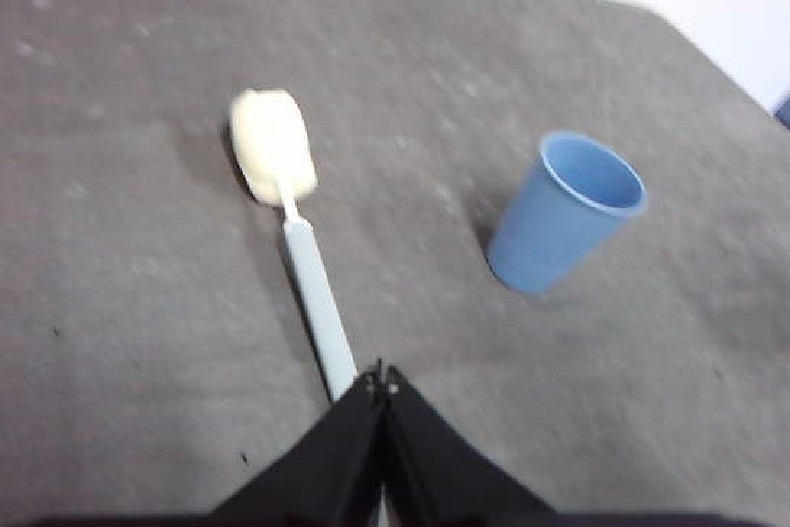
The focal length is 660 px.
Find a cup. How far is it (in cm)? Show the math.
Location: (559, 204)
Endpoints: (488, 258), (617, 155)
Apparent size = √((617 − 488)² + (258 − 155)²) = 165 px
Physical size ≈ 12.1 cm
Distance from the camera = focal length × physical size ÷ apparent size = 660 × 12.1 ÷ 165 = 48.4 cm
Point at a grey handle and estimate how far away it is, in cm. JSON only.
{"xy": [327, 327], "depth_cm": 40.0}
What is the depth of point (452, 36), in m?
0.76
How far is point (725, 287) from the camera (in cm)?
62.2
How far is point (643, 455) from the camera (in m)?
0.45
